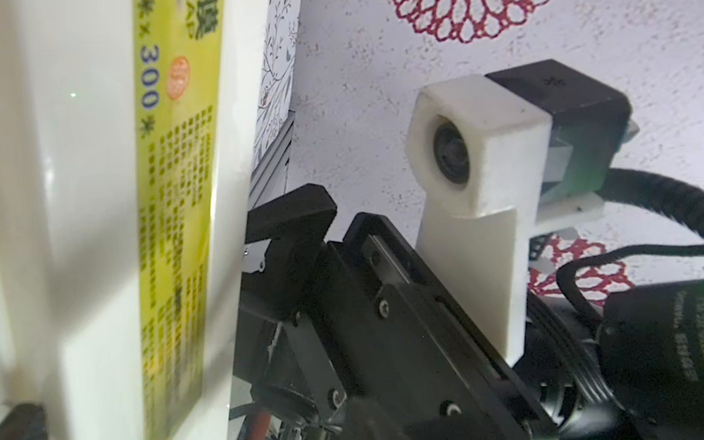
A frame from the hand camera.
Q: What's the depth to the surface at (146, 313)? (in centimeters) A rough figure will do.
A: 10 centimeters
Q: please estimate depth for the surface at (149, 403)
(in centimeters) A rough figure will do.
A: 11 centimeters
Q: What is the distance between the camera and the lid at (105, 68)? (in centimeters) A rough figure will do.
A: 6 centimeters
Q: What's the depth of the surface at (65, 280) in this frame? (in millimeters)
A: 70 millimeters
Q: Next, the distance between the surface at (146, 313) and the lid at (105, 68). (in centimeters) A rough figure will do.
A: 5 centimeters
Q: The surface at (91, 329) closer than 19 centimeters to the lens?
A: yes
